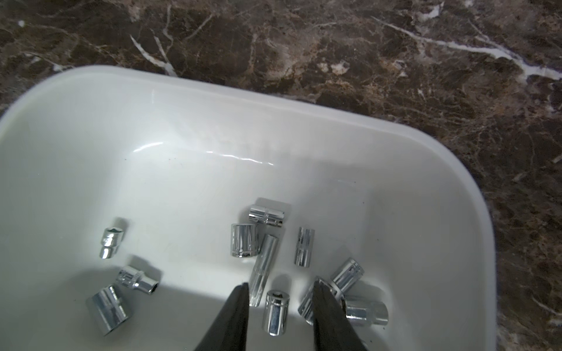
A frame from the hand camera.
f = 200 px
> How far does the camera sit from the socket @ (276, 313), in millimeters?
134
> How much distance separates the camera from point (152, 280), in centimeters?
14.2
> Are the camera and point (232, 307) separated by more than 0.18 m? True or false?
False
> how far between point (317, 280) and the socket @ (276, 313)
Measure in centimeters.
3.5
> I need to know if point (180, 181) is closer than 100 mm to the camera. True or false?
False
